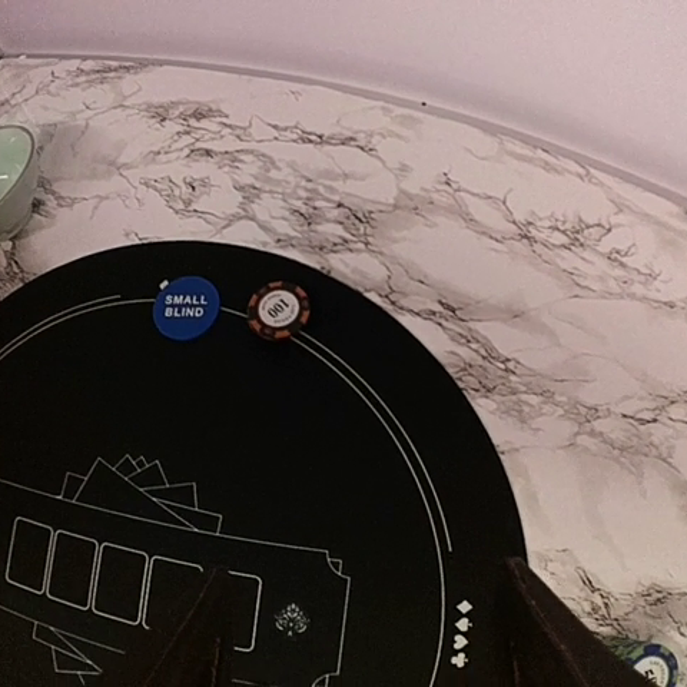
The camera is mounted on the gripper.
Is the gripper's horizontal pixel coordinate smaller or larger than the blue disc's, when x is measured from the left edge of the camera image? larger
Would the test x > width / 2 evaluate to true for the blue disc? no
